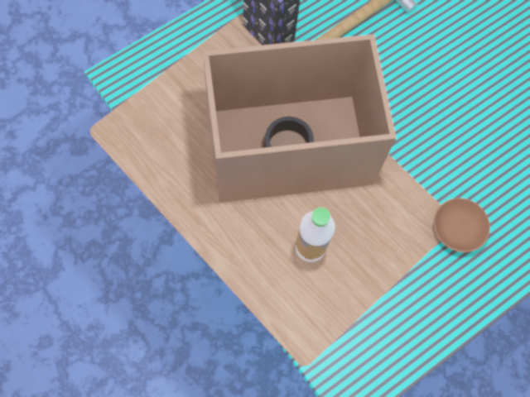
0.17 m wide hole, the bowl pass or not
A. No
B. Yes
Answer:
B
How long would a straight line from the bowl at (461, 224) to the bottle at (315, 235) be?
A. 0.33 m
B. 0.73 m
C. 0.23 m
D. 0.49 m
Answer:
A
